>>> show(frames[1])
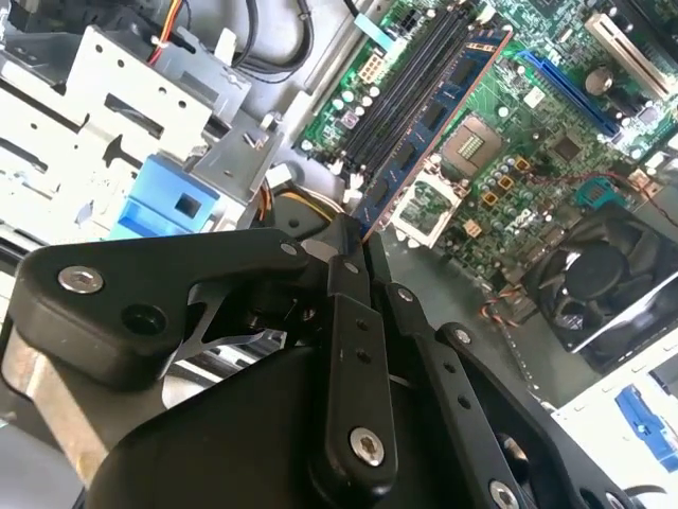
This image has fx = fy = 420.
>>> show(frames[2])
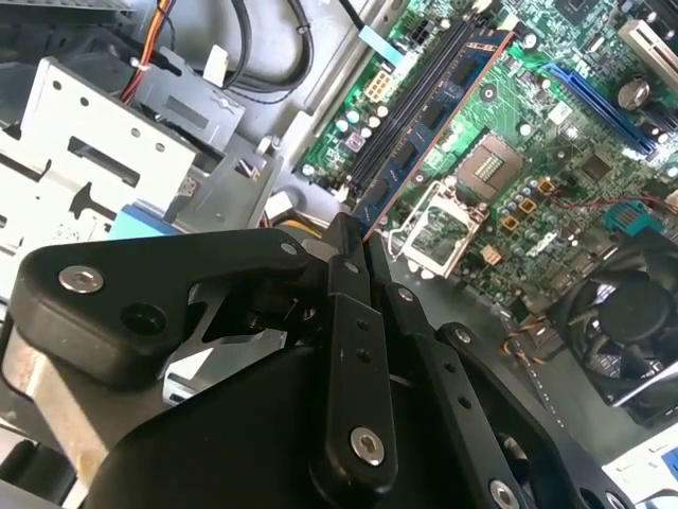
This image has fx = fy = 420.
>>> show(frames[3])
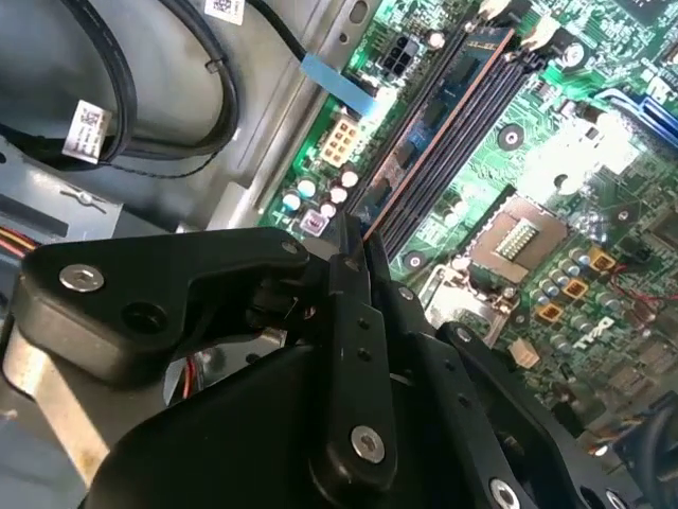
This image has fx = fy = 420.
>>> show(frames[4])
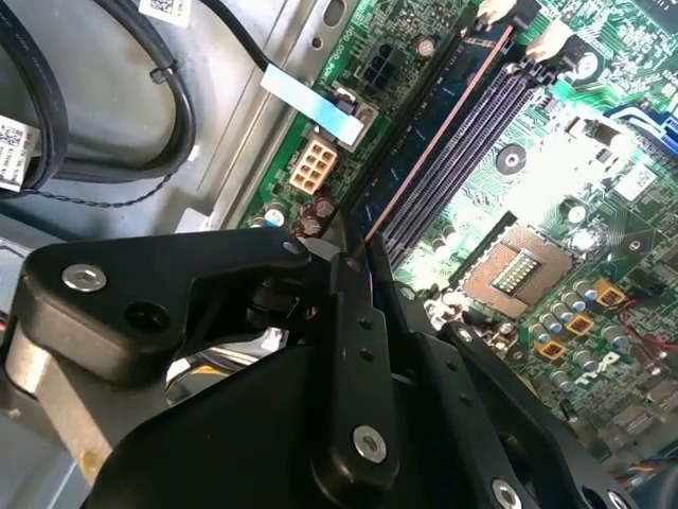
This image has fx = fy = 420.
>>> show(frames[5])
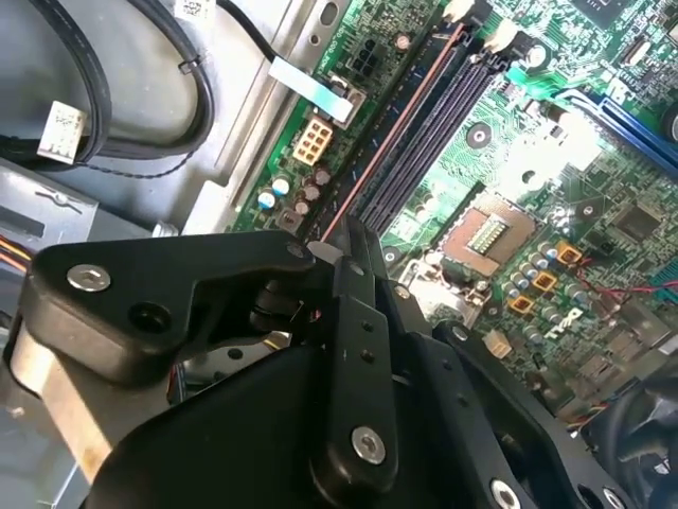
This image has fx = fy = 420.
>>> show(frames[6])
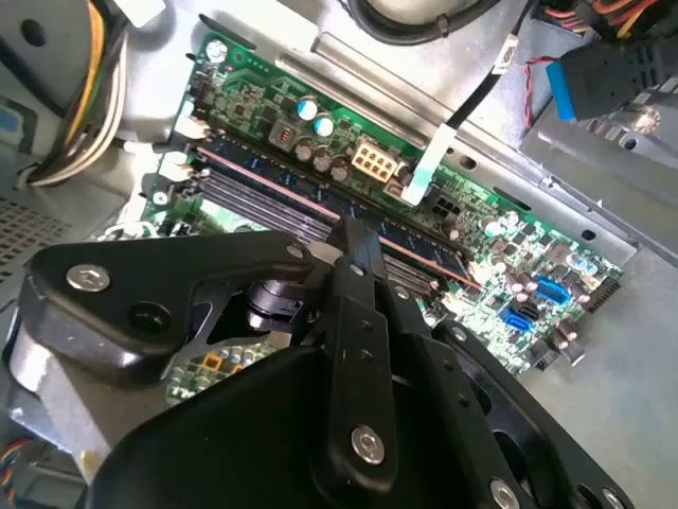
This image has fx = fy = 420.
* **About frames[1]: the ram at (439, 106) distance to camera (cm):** 14.6
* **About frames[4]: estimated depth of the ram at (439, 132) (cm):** 13.7
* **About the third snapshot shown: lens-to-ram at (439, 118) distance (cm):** 16.1
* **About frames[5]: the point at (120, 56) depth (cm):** 18.8
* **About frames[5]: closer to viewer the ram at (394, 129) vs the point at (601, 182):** ram at (394, 129)
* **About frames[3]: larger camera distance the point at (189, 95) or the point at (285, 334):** point at (189, 95)
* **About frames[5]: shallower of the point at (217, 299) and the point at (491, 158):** point at (217, 299)
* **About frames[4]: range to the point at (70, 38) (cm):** 15.1
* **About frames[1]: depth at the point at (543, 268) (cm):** 33.9
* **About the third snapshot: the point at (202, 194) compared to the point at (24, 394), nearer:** point at (24, 394)
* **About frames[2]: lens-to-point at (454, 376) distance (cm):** 8.7
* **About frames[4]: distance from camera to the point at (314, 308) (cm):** 10.8
